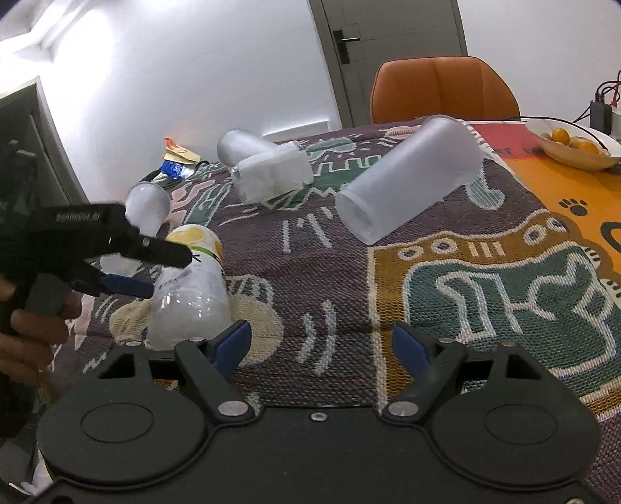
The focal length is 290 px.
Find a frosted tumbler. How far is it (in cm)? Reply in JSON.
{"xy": [441, 158], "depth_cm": 24.8}
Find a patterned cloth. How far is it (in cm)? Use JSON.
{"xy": [488, 266], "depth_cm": 19.9}
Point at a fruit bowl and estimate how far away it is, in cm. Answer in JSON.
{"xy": [542, 126], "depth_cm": 37.1}
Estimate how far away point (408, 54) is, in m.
1.364
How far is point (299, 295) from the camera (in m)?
0.235
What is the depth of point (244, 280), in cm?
26.4
